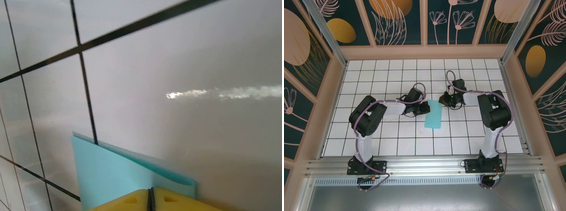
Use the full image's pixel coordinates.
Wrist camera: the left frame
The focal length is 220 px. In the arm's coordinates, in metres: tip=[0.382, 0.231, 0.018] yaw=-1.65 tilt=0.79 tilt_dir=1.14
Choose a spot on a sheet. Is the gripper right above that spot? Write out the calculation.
Sheet: at (119, 169)
Spot straight below the gripper: (160, 194)
Offset right in the picture: about -0.027 m
Offset up in the picture: about 0.004 m
Picture right, in the arm's axes = (cos(yaw), sin(yaw)) = (cos(-1.65), sin(-1.65)) = (-0.079, -0.997)
Picture up, in the arm's axes = (-sin(yaw), cos(yaw)) = (0.997, -0.079)
Move = offset right * picture right + offset up * picture up = -0.027 * (-0.079, -0.997) + 0.004 * (0.997, -0.079) = (0.006, 0.027) m
New position = tip + move = (0.382, 0.231) + (0.006, 0.027) = (0.388, 0.258) m
Distance to move = sqrt(0.006^2 + 0.027^2) = 0.028 m
Lined up (within 0.02 m)? 0.028 >= 0.02, so no
